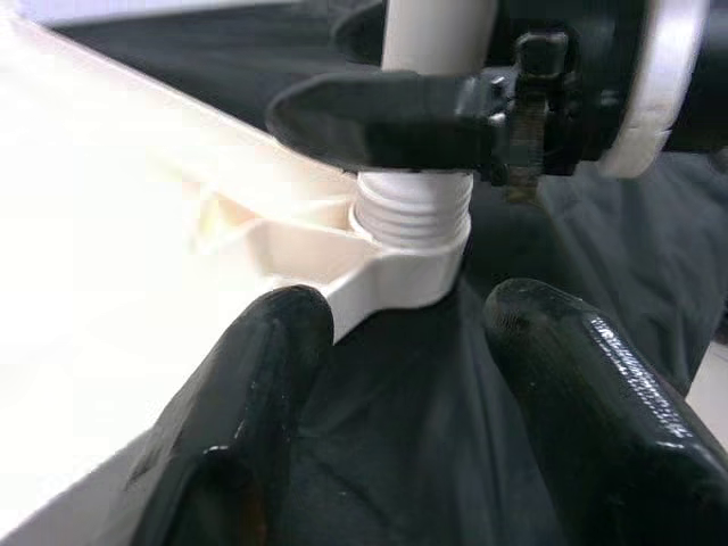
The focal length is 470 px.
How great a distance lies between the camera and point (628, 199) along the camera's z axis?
0.942ft

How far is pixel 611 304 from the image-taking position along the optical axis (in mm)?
224

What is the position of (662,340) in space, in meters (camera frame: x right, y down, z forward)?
(0.138, 0.032, 0.216)

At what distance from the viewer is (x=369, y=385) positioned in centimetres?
17.7

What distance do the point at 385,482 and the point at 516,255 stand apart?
13.9cm

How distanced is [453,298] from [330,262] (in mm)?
62

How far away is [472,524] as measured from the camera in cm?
14.1

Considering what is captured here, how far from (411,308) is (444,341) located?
0.022 metres

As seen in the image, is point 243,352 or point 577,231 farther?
point 577,231

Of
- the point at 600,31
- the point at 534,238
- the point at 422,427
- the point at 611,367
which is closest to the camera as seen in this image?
the point at 611,367

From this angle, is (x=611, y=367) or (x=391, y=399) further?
(x=391, y=399)

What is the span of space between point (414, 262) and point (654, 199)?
196 millimetres

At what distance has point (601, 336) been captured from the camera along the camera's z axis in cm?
6.8

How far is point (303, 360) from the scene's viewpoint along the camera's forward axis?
80 mm

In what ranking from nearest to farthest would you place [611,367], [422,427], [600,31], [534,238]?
[611,367] < [600,31] < [422,427] < [534,238]

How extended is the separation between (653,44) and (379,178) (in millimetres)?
93

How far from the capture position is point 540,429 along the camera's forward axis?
7.3 centimetres

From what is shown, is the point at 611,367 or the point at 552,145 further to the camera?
the point at 552,145

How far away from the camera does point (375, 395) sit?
0.174 m

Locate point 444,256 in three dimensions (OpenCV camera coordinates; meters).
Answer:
(0.031, -0.006, 0.190)

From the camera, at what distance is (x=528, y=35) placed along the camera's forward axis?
11.6 cm

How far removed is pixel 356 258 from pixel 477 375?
0.067 metres

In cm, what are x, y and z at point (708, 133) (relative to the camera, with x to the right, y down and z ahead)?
(8.2, -3.3, 11.2)
